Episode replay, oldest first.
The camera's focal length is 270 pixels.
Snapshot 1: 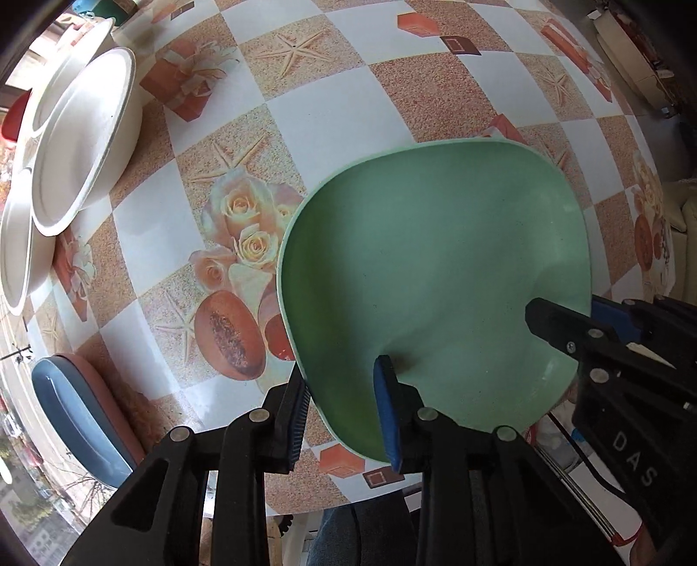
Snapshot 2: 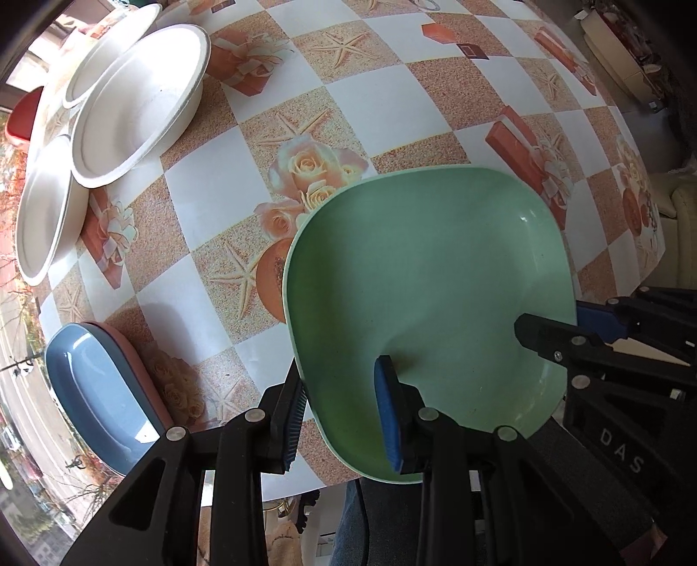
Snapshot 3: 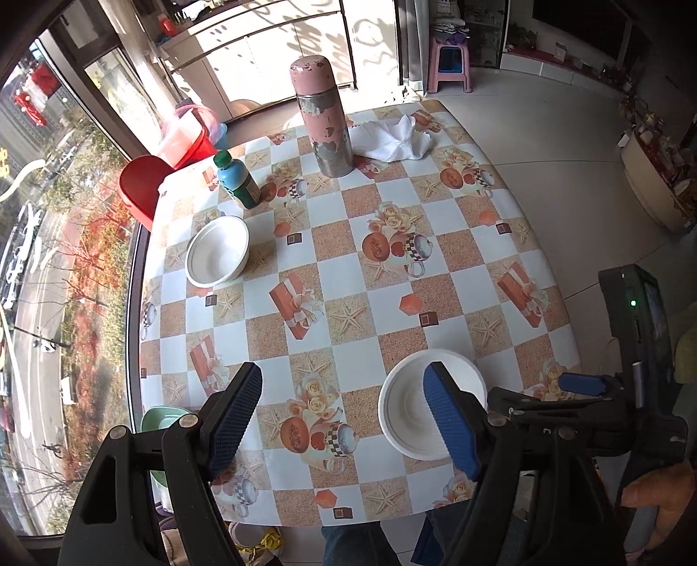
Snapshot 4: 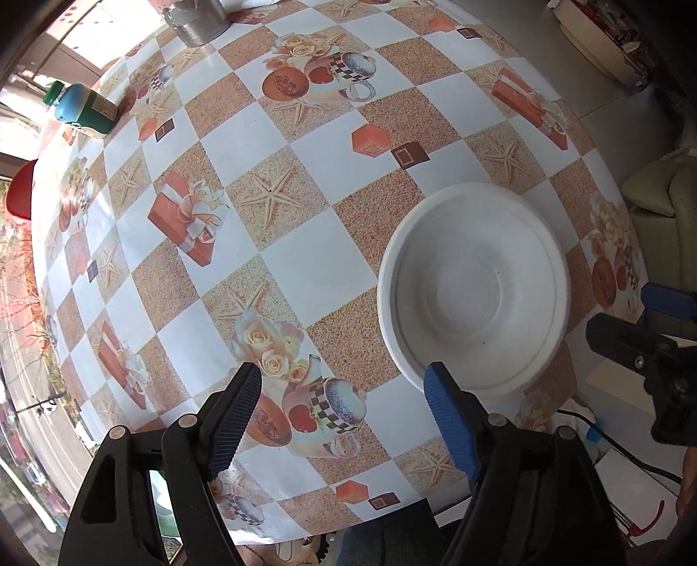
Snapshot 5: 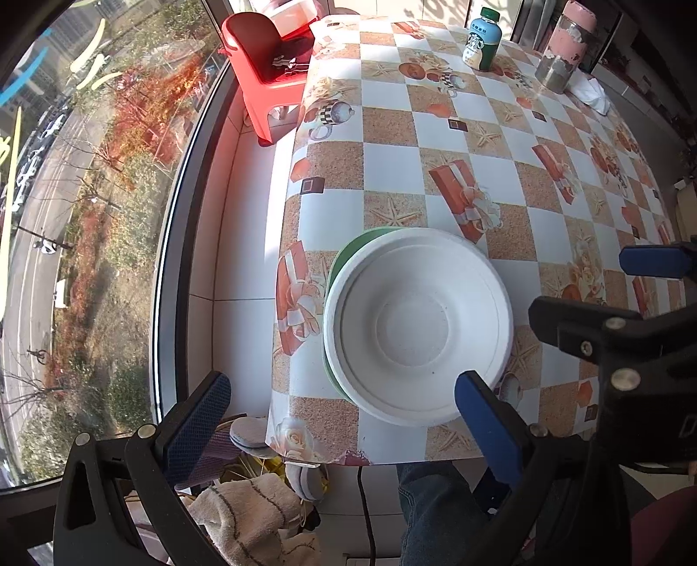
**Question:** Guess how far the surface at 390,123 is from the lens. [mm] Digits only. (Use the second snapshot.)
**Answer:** 118

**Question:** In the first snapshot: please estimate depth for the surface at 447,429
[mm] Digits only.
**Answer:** 63

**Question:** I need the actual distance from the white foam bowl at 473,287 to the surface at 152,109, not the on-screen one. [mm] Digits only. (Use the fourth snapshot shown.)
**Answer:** 370

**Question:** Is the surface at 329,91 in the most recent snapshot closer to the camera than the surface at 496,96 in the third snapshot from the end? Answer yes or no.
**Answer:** Yes.

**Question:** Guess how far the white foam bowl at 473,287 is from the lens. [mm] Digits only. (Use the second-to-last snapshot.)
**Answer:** 173

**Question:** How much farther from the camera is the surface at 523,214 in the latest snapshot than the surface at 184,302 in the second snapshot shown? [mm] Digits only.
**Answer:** 103

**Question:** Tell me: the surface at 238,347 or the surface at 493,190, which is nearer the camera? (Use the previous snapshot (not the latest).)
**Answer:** surface at 493,190

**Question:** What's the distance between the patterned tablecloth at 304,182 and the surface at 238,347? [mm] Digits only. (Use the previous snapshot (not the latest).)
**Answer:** 133

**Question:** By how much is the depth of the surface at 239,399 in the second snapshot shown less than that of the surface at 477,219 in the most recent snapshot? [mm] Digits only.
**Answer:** 101

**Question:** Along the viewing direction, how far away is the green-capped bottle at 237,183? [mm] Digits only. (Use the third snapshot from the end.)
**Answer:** 390

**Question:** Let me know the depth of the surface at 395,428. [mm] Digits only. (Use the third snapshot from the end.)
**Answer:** 275

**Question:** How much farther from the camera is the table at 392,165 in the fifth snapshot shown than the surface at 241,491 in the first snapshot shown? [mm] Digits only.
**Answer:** 210

